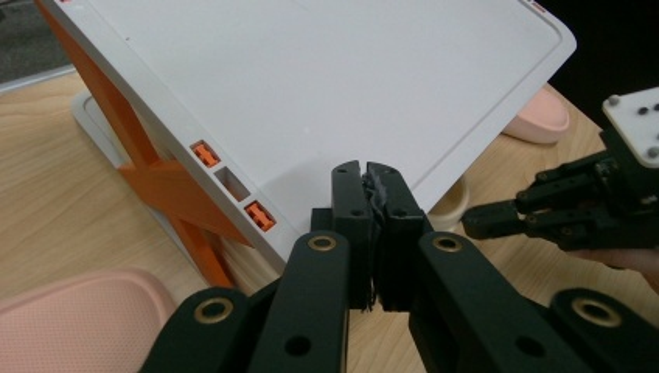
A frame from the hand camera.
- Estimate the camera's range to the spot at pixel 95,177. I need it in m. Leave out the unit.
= 0.261
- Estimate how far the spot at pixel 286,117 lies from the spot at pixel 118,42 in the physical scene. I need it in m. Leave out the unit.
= 0.063
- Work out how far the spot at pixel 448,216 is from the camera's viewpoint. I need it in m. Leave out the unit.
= 0.306
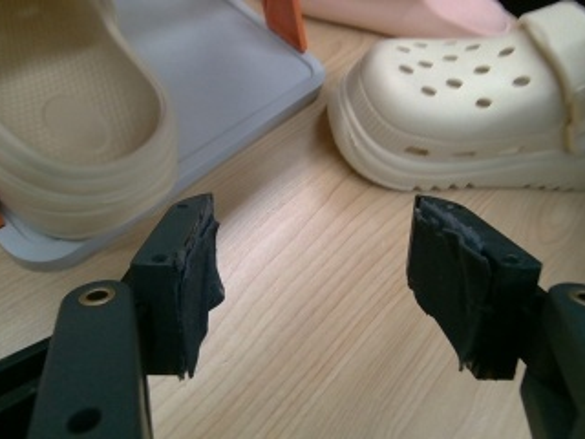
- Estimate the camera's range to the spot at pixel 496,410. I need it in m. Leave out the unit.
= 0.217
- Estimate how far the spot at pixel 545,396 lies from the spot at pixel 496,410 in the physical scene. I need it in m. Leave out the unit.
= 0.179
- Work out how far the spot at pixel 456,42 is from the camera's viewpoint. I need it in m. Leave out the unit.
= 0.272
